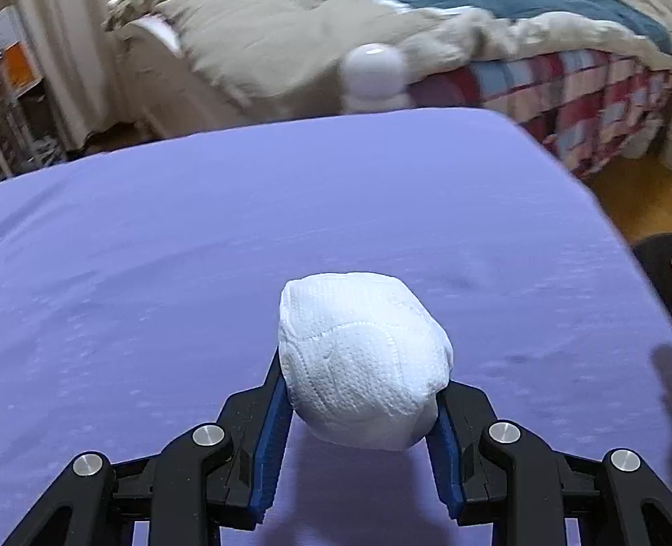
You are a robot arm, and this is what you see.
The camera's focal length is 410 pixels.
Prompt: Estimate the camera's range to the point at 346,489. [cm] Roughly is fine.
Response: around 13cm

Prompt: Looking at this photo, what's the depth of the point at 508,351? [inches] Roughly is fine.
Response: around 7in

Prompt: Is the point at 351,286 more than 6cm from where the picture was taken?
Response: yes

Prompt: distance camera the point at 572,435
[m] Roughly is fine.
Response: around 0.13m

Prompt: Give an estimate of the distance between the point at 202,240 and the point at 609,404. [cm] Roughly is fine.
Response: around 22cm

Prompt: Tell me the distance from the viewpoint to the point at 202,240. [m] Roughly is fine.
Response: around 0.23m

